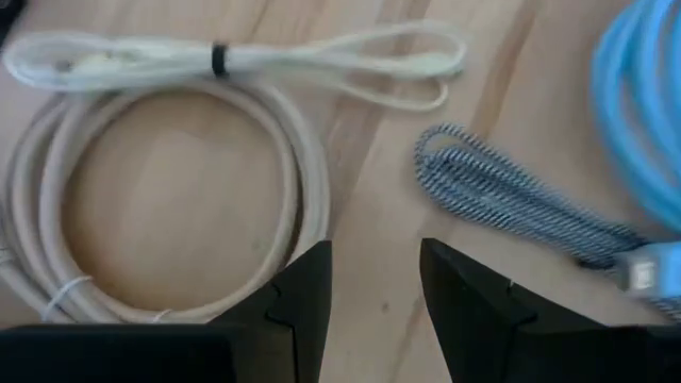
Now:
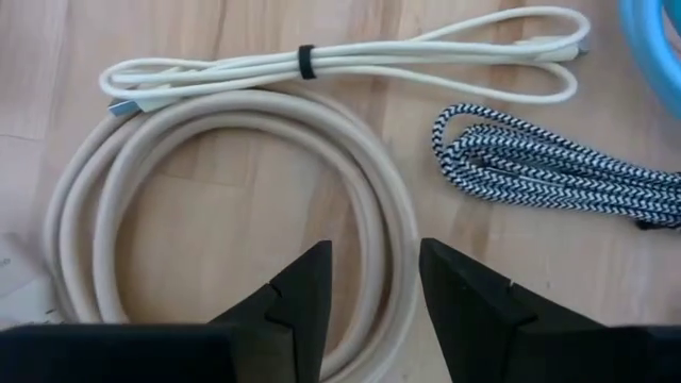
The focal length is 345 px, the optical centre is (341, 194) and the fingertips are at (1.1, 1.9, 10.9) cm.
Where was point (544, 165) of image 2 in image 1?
[502, 190]
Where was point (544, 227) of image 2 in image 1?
[497, 247]
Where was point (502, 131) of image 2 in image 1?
[472, 153]
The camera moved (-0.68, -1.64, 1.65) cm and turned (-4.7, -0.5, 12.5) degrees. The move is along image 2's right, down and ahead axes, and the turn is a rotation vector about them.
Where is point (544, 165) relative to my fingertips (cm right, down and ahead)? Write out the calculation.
Match in image 1: (502, 190)
Lens distortion: small
Corrected for the turn = (502, 190) rotated by (4.7, 0.5, -12.5) degrees = (499, 126)
Shift in x = 499 - 544 = -45 px
Pixels from centre = 499 - 341 = 158 px
Depth = (focal length * move right - pixels from centre * move ahead) / shift = (345 * (-0.68) - 158 * 1.65) / (-45) = (-234.6 - 260.7) / (-45) = -495.3 / (-45) = 11.0 cm
Right of the camera = (x - centre x) * depth / focal length = (544 - 341) * 11.0 / 345 = 6.5 cm
Down from the camera = (y - centre y) * depth / focal length = (165 - 194) * 11.0 / 345 = -0.9 cm
From the fingertips = (right, down, depth) - fingertips = (6.5, -0.9, 11.0) - (1.1, 1.9, 10.9) = (5.4, -2.8, 0.1) cm
If I closed now, would that point be between the fingertips? no
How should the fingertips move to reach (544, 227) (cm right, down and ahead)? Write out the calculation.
Match in image 1: (497, 247)
Lens distortion: small
Corrected for the turn = (497, 247) rotated by (4.7, 0.5, -12.5) degrees = (505, 184)
Shift in y = 184 - 227 = -43 px
Pixels from centre = 184 - 194 = -10 px
Depth = (focal length * move down - pixels from centre * move ahead) / shift = (345 * (-1.64) - (-10) * 1.65) / (-43) = (-565.8 - (-16.5)) / (-43) = -549.3 / (-43) = 12.8 cm
Right of the camera = (x - centre x) * depth / focal length = (544 - 341) * 12.8 / 345 = 7.5 cm
Down from the camera = (y - centre y) * depth / focal length = (227 - 194) * 12.8 / 345 = 1.2 cm
From the fingertips = (right, down, depth) - fingertips = (7.5, 1.2, 12.8) - (1.1, 1.9, 10.9) = (6.4, -0.7, 1.9) cm
If I closed now, would that point be between the fingertips? no
